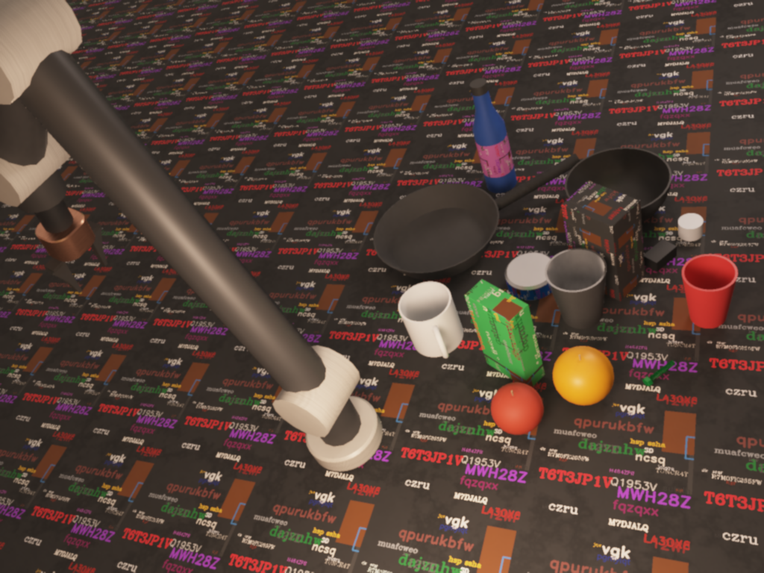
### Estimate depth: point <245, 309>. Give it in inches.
34.1 inches

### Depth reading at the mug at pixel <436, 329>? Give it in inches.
42.7 inches

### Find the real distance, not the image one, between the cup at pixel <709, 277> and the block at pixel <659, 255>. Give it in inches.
4.3 inches

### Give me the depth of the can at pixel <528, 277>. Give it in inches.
45.6 inches

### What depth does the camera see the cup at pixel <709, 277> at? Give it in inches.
40.4 inches

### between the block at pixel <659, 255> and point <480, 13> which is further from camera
point <480, 13>

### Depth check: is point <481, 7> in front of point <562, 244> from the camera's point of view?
nope

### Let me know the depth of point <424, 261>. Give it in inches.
51.4 inches

